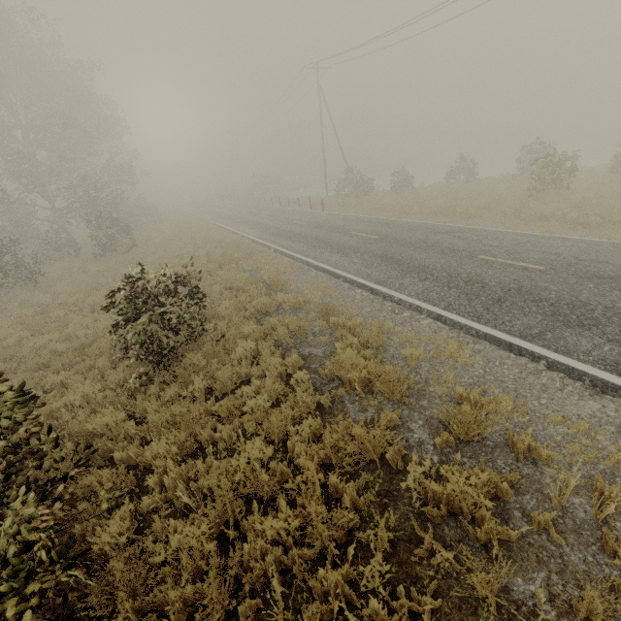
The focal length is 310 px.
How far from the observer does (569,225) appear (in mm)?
12320

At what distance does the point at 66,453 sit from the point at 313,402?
15.1ft

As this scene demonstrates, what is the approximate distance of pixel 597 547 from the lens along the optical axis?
3164 mm

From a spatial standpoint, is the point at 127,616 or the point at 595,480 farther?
the point at 595,480

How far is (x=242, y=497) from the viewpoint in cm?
448

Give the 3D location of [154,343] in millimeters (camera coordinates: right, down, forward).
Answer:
(-3356, 721, 6691)

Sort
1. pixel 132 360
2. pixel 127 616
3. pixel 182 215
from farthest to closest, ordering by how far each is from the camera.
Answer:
pixel 182 215 > pixel 132 360 > pixel 127 616

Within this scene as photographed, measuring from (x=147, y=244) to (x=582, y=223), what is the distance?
2619cm

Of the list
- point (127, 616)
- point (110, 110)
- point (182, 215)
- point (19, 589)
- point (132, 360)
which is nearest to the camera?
point (19, 589)

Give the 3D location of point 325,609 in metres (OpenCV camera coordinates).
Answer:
(0.15, 2.94, 3.05)

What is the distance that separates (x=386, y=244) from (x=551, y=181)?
11048 mm

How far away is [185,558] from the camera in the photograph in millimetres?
3582

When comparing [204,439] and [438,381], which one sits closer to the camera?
[204,439]

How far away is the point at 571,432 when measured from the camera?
14.3ft

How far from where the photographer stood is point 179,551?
11.5ft

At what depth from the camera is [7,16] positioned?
22.2 metres

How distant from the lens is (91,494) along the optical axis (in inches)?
171

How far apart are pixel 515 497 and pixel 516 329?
3.77m

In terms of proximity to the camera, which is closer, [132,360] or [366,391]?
[366,391]

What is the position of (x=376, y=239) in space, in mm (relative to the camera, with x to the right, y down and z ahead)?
(3080, -3305, 14391)

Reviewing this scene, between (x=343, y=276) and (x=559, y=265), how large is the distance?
6.25 meters

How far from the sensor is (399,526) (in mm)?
3781
